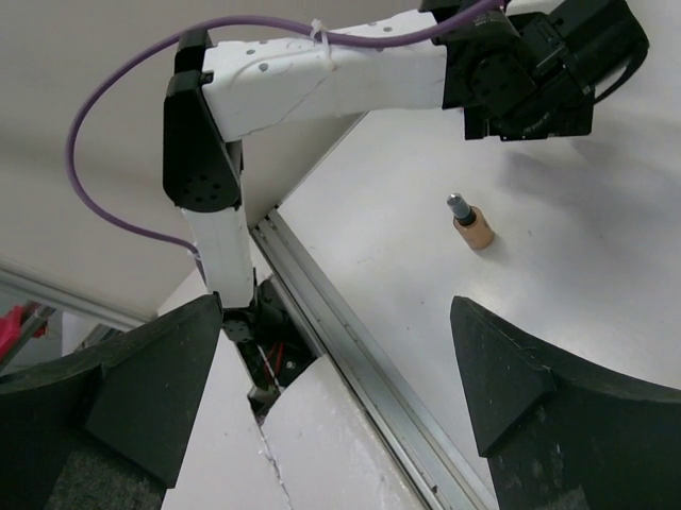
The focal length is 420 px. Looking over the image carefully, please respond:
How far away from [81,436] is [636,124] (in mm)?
615

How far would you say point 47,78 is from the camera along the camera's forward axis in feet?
1.897

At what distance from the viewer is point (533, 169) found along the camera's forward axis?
0.553 m

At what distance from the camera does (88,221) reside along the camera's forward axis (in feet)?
2.342

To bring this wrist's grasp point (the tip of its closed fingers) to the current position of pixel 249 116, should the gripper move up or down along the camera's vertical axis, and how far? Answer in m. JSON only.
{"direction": "up", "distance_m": 0.123}

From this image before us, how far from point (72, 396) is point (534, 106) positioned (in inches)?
14.83

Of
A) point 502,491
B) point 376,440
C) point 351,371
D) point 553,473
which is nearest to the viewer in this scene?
point 553,473

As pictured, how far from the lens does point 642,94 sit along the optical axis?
0.517m

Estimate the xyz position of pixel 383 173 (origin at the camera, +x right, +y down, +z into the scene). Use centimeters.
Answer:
(5.7, -13.4, 71.2)

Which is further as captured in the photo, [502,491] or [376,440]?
[376,440]

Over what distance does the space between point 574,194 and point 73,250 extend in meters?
0.793

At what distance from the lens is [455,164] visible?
632mm

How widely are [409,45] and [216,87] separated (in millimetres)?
143

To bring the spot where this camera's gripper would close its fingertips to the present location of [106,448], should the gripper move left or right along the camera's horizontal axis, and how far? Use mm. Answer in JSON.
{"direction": "left", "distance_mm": 42}

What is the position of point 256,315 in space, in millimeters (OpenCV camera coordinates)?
(-131, 89, 587)

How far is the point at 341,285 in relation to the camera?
64.9 cm

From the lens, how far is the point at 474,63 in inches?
12.32

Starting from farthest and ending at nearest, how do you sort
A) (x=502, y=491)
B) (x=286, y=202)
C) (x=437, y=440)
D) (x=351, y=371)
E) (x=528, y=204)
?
(x=286, y=202), (x=351, y=371), (x=528, y=204), (x=437, y=440), (x=502, y=491)

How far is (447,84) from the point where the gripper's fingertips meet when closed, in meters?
0.243

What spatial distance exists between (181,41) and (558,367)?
1.174ft

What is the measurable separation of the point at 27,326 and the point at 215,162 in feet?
4.155

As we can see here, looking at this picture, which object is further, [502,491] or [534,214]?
[534,214]

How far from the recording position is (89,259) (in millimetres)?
752

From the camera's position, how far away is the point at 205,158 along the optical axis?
33.2 cm

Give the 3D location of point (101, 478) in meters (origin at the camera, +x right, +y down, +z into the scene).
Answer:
(-0.049, 0.044, 0.081)

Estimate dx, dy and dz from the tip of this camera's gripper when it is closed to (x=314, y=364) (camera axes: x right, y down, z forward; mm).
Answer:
(-45, 142, 448)

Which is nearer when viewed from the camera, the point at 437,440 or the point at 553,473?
the point at 553,473
